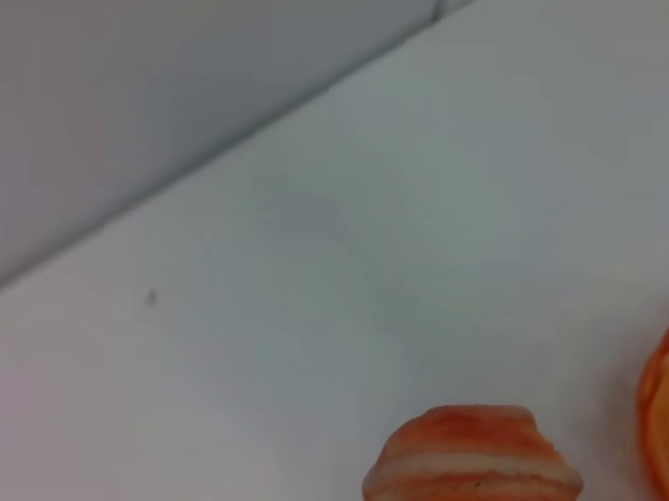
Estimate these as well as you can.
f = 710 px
What's the range from the camera to the point at 134,200? -> About 394 mm.
Tell me the distance from the viewpoint to the point at 170,68. -> About 355 mm.
At what distance from the camera does the point at 370,170 appear? -> About 409 mm.
